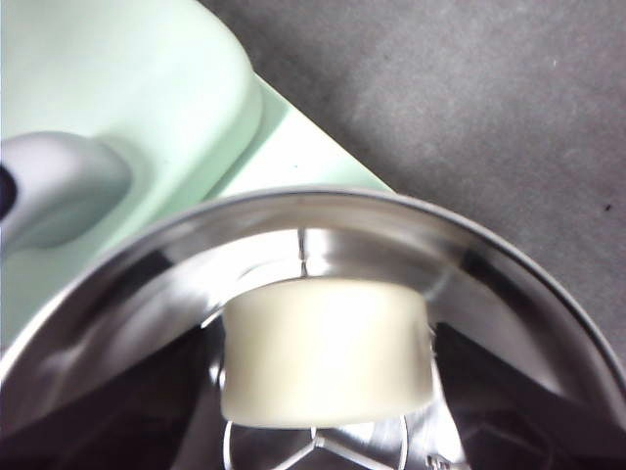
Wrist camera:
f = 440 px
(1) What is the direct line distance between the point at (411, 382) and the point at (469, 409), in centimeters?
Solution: 1.8 centimeters
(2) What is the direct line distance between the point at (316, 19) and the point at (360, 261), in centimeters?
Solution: 17.3 centimeters
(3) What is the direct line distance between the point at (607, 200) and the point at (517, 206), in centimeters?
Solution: 5.1 centimeters
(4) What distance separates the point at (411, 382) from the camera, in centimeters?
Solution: 11.4 centimeters
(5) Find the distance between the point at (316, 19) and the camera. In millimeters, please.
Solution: 242 millimeters
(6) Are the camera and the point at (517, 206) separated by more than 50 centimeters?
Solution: no
